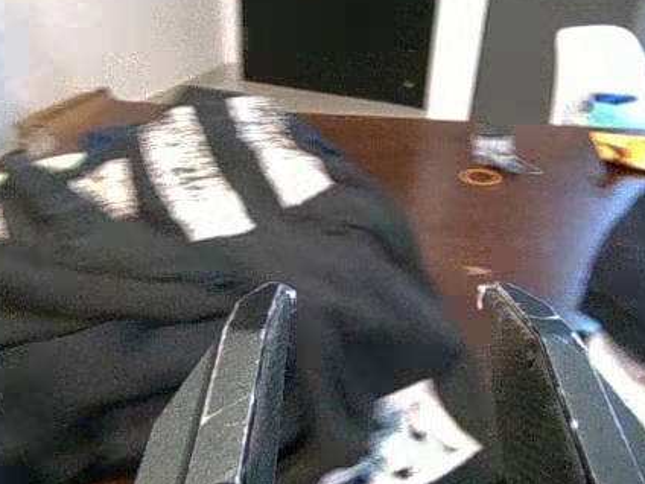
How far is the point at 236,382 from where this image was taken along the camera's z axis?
0.082 meters

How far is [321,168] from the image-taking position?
1.389ft

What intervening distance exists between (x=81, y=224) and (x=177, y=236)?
5.9 cm

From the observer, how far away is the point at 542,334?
88 millimetres

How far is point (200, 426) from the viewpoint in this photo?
0.077 metres

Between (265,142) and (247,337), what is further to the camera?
(265,142)

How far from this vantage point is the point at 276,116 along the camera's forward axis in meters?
0.499

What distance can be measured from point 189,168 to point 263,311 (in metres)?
0.349

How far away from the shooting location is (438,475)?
315mm

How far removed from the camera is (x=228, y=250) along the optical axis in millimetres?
343

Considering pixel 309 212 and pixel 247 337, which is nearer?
pixel 247 337

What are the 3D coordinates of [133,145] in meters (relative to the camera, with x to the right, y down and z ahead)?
(-0.139, -0.071, 0.465)

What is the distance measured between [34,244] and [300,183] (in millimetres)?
160

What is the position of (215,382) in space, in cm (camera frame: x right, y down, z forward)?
(-1.4, 1.8, 8.3)

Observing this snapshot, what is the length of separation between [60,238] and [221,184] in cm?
10.2

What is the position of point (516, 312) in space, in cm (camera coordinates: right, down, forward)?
(3.0, 1.1, 9.6)

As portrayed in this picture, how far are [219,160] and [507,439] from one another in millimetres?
363

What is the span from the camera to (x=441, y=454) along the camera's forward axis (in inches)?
12.76

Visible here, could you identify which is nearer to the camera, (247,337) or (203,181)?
(247,337)

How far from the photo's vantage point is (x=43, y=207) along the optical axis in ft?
1.270

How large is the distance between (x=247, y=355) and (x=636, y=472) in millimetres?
50
